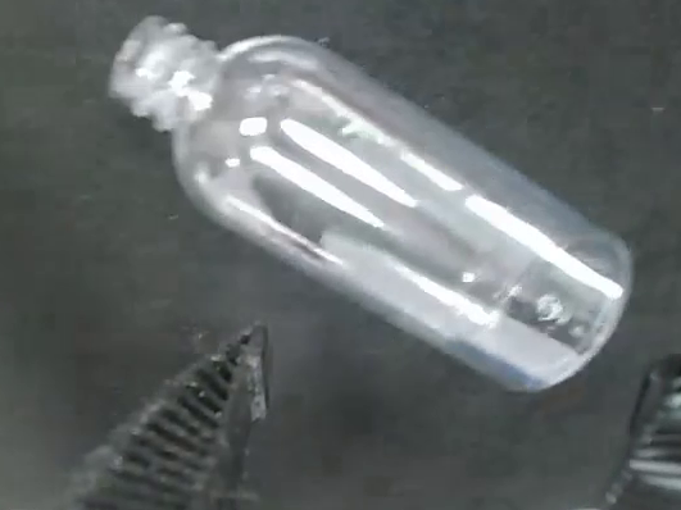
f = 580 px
Query: Camera-to-pixel (30, 329) range?
Result: 17 centimeters.
Query: Is pixel (614, 27) set back farther from the camera than pixel (275, 485)?
Result: No.
Query: How far is pixel (18, 344) from pixel (412, 350)?
Result: 12 centimeters.
Query: Guess how far pixel (18, 344) is from the lens.
Result: 17 centimeters.
Query: Tell me whether pixel (412, 350) is closer to the camera than pixel (677, 49).
Result: No.
Query: Depth estimate for pixel (596, 442), please.
Result: 20 centimeters.
